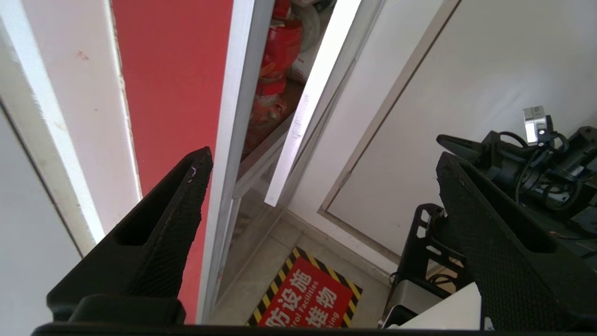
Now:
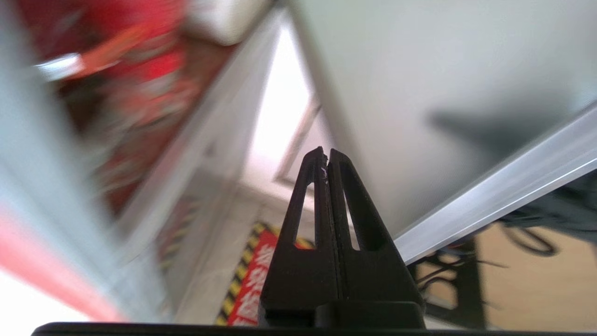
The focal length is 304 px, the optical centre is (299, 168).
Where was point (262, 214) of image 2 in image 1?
[301, 242]
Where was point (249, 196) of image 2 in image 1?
[293, 222]
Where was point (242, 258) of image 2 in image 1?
[277, 276]
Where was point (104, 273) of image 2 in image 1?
[223, 194]
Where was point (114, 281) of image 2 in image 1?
[222, 206]
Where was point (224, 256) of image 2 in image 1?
[261, 271]
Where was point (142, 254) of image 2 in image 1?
[235, 202]
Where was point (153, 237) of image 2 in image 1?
[243, 194]
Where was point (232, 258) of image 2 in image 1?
[269, 274]
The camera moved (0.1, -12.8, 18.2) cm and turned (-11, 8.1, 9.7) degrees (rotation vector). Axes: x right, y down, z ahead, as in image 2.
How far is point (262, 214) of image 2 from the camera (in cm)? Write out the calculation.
Match in image 1: (301, 242)
Lens distortion: small
With the camera's turn undone = (301, 242) rotated by (11, -8.1, -9.7) degrees = (266, 185)
Parallax in y = 185 - 214 = -29 px
Pixels from centre = 185 - 168 = 17 px
Depth = (focal length * move down - pixels from centre * move ahead) / parallax = (304 * (-12.8) - 17 * 18.2) / (-29) = (-3891.2 - 309.4) / (-29) = -4200.6 / (-29) = 144.8 cm
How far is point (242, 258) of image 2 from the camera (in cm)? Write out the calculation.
Match in image 1: (277, 276)
Lens distortion: small
With the camera's turn undone = (277, 276) rotated by (11, -8.1, -9.7) degrees = (249, 221)
Parallax in y = 221 - 258 = -37 px
Pixels from centre = 221 - 168 = 53 px
Depth = (focal length * move down - pixels from centre * move ahead) / parallax = (304 * (-12.8) - 53 * 18.2) / (-37) = (-3891.2 - 964.6) / (-37) = -4855.8 / (-37) = 131.2 cm
